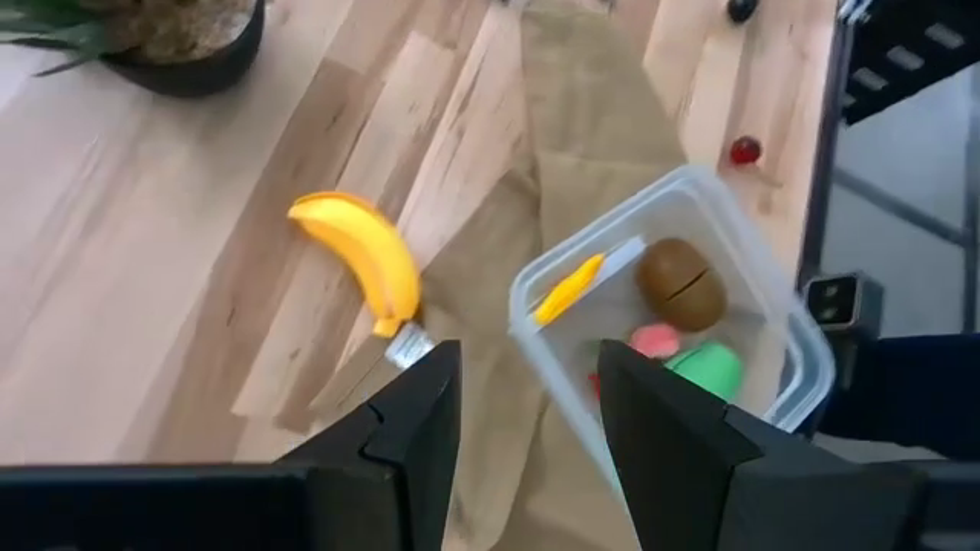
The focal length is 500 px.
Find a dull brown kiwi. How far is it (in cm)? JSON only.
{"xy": [683, 282], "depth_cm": 32.2}
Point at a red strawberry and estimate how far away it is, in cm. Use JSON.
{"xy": [656, 340], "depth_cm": 33.1}
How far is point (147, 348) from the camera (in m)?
0.27
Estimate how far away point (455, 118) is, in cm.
35.3
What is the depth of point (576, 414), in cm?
26.5
